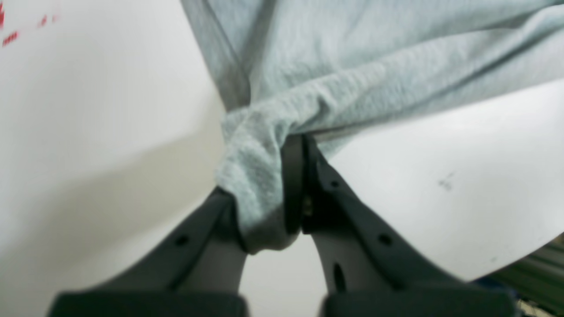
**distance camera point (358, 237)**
approximately 0.066 m

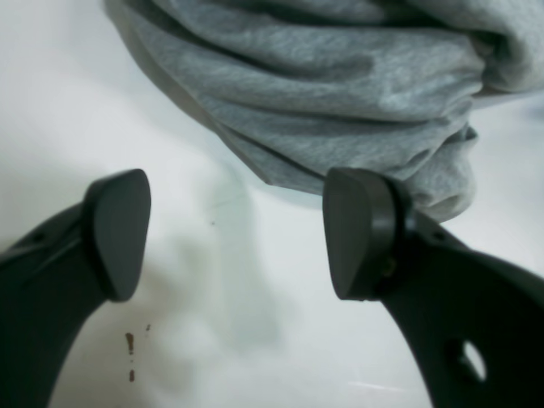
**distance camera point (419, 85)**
approximately 0.151 m

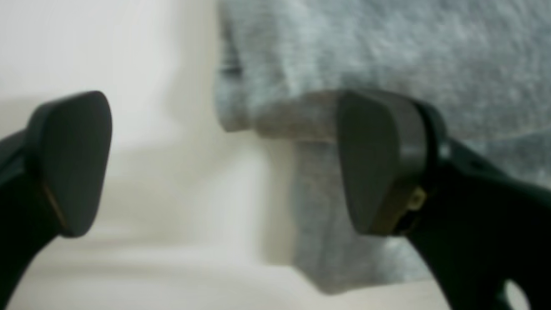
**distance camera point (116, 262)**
approximately 0.216 m

